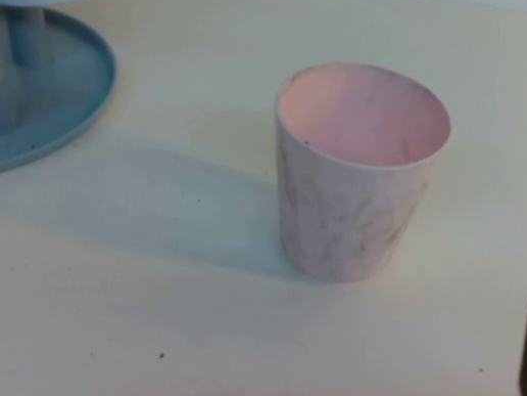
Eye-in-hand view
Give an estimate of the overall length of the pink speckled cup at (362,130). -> 0.105 metres
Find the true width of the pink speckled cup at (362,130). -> 0.069 metres
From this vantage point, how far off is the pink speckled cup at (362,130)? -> 0.322 metres
